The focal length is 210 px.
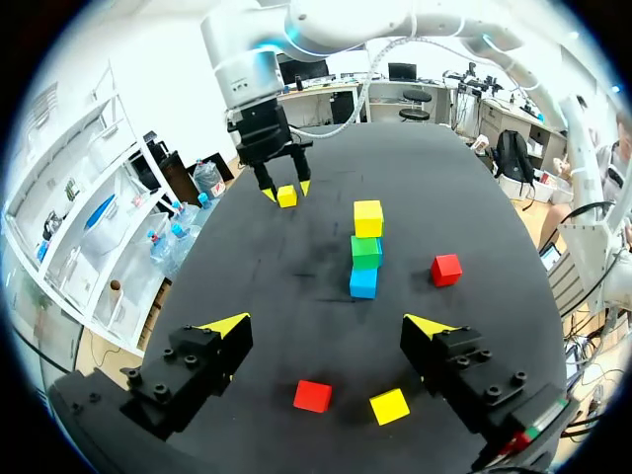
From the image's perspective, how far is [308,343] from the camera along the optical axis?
22.5cm

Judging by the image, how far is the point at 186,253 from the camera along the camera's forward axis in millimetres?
986

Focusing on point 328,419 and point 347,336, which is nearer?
point 328,419

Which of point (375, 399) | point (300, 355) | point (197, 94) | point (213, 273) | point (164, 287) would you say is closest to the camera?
point (375, 399)

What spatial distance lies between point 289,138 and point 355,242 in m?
0.201

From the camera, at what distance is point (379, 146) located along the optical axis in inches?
20.68

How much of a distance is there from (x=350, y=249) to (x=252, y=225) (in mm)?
196

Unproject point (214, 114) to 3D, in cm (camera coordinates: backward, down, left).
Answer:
(-206.9, -167.1, 145.1)

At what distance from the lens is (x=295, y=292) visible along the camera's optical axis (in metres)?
0.274

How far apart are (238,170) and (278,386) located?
2526 millimetres

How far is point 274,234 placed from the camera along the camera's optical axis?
0.354 metres

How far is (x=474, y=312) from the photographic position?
0.205 m

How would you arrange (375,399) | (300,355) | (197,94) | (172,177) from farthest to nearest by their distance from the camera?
1. (197,94)
2. (172,177)
3. (300,355)
4. (375,399)

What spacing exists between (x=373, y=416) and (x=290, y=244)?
27.3 cm

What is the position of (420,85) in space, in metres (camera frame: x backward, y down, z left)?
(-1.768, -1.860, -1.129)

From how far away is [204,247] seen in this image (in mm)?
366

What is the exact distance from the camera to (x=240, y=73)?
19.9 cm

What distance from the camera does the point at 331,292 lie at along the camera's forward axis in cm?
26.5

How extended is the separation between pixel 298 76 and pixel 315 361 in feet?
8.654

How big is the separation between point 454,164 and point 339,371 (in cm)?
51.2

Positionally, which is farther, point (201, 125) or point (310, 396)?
point (201, 125)

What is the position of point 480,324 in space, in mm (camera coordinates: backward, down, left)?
(-192, 104, -195)

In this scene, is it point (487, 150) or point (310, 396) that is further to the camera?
point (487, 150)
